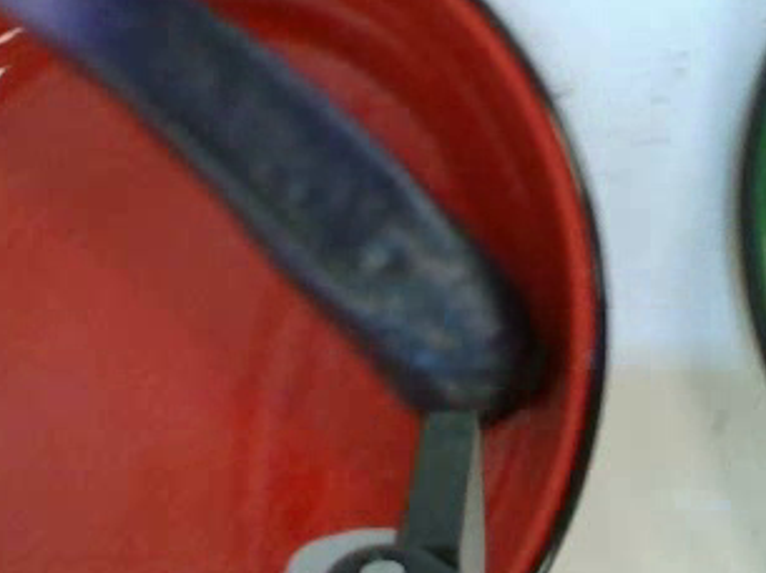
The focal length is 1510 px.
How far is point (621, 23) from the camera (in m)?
0.40
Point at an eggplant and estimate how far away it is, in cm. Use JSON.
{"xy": [269, 177], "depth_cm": 36.2}
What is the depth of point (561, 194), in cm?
35.5
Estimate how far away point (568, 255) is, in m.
0.35
